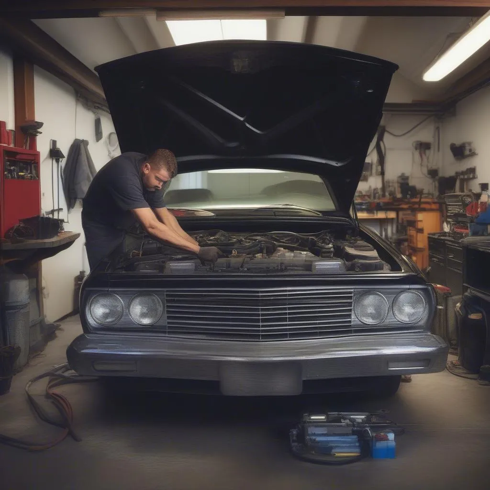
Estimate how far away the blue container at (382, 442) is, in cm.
207.4
